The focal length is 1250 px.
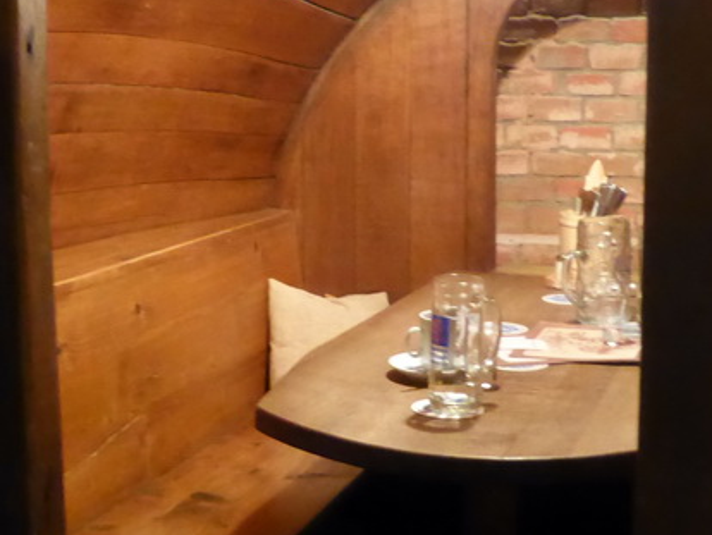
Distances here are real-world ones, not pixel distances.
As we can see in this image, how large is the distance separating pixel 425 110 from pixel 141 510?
1.94 metres

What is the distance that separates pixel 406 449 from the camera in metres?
2.34

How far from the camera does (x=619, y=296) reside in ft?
11.2

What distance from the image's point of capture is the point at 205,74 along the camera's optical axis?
3854 millimetres

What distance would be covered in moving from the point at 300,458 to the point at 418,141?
1.36 meters

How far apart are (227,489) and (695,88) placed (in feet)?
7.56

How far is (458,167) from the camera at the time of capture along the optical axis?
15.1 ft

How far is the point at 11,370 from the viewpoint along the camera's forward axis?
6.36 ft

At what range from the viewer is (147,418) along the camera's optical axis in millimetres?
3504

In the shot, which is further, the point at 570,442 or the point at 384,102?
the point at 384,102

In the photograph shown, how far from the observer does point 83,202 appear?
3468 mm

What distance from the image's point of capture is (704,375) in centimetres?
164

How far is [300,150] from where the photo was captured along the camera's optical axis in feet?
15.5

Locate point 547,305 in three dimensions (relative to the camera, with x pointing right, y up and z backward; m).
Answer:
(0.58, -0.11, -3.81)

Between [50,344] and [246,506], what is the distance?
154cm

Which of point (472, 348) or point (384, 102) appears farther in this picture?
point (384, 102)

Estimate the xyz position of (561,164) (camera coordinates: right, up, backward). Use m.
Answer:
(0.80, 0.40, -4.85)

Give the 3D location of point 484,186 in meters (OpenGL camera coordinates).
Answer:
(0.47, 0.30, -4.61)

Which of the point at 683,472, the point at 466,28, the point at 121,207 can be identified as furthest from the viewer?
the point at 466,28

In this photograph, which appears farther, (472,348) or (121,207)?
(121,207)

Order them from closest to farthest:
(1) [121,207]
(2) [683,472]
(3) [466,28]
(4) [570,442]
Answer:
1. (2) [683,472]
2. (4) [570,442]
3. (1) [121,207]
4. (3) [466,28]

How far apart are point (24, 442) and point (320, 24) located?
8.96 ft

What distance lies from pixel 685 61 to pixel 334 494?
7.24 feet
